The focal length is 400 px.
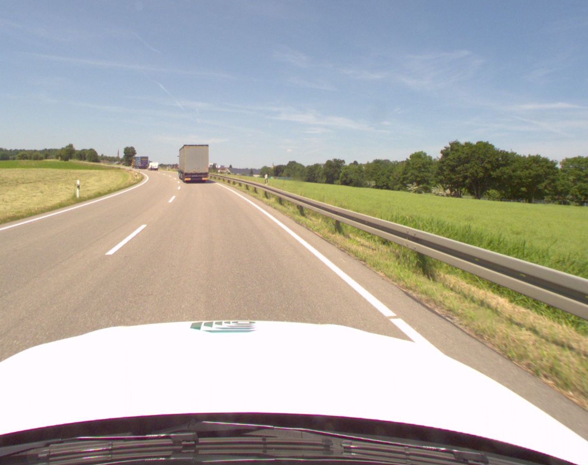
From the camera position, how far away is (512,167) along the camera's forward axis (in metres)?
84.7

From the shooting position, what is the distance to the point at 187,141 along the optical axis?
38.0 meters

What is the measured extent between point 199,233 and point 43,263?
388cm

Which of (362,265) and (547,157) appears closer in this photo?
(362,265)

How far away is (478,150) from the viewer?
279 feet

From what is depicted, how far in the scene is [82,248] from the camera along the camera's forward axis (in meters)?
7.41

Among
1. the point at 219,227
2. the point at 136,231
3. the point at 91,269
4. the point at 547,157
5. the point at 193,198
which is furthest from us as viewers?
the point at 547,157

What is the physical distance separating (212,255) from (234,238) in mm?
1857

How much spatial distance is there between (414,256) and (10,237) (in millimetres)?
8535

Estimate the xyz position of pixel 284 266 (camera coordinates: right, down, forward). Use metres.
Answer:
(-0.23, 0.51, 6.55)

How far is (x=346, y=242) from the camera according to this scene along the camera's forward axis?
8.57m

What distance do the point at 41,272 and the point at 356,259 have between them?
498 cm

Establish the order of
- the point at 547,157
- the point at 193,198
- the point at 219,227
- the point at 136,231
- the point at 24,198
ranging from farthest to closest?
1. the point at 547,157
2. the point at 24,198
3. the point at 193,198
4. the point at 219,227
5. the point at 136,231

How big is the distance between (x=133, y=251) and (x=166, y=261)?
1180mm

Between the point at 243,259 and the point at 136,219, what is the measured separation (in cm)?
663

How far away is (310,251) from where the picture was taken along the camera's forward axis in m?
7.60

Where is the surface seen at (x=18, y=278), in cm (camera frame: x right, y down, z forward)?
(-391, 68, 521)

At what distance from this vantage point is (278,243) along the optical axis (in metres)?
8.28

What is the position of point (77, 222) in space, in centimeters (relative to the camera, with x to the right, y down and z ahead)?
(-653, -23, 1115)

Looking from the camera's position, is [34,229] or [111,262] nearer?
[111,262]

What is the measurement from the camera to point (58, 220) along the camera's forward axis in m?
11.6

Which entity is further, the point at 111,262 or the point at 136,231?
the point at 136,231

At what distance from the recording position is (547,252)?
49.5ft
